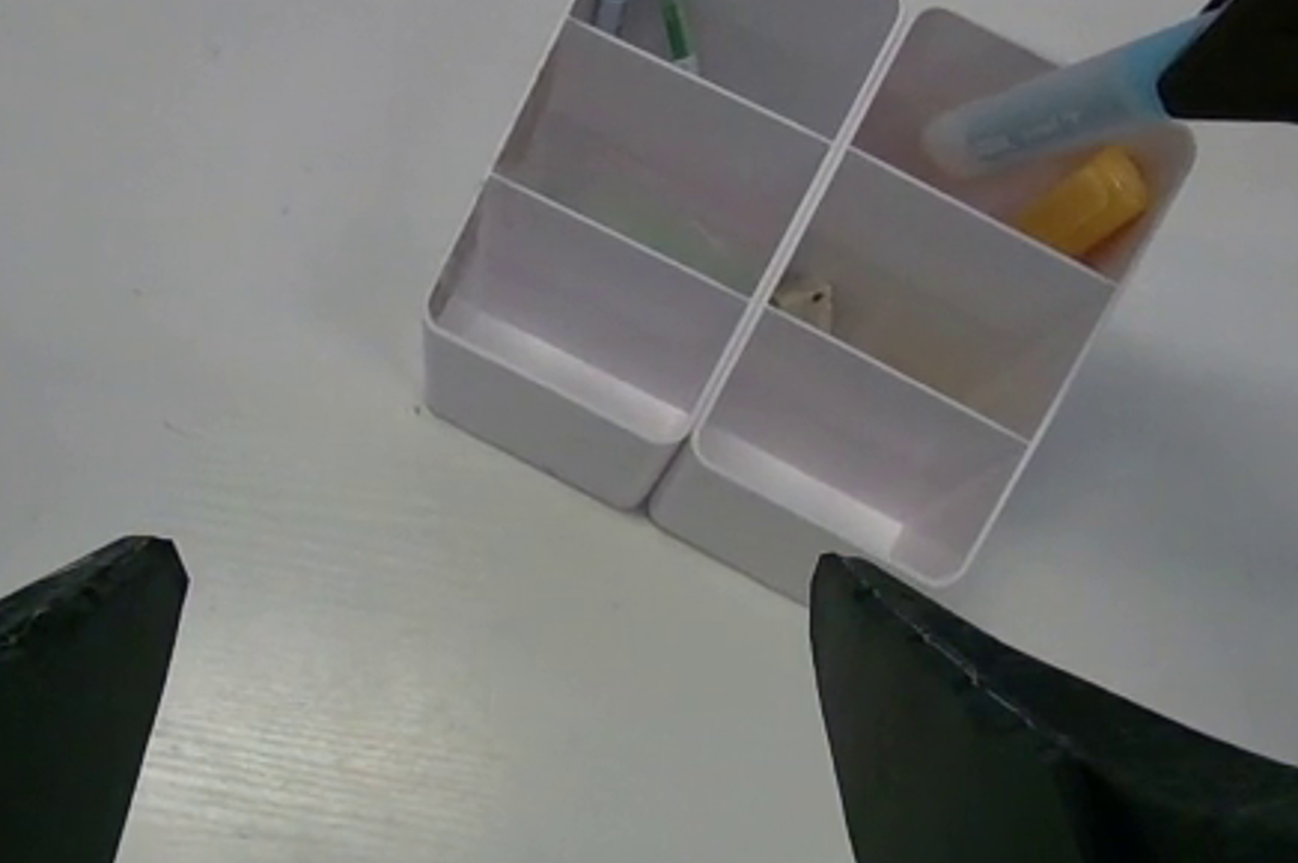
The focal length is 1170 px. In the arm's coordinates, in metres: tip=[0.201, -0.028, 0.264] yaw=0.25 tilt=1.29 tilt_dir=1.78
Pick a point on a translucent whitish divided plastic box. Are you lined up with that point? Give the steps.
Translucent whitish divided plastic box: pixel (605, 340)
Spot straight below the gripper: (419, 795)
Error right in the image ≈ 0.059 m
Error up in the image ≈ 0.155 m
Image right, in the arm's axes = (cos(yaw), sin(yaw)) = (cos(0.25), sin(0.25)) = (0.969, 0.247)
Image up, in the arm's axes = (-sin(yaw), cos(yaw)) = (-0.247, 0.969)
Move = error right × image right + error up × image up = 0.059 × (0.969, 0.247) + 0.155 × (-0.247, 0.969) = (0.019, 0.165) m
Target = tip + move = (0.201, -0.028) + (0.019, 0.165) = (0.220, 0.137) m
Length of the move = √(0.019² + 0.165²) = 0.166 m
Lined up (within 0.02 m)? 0.166 ≥ 0.02, so no
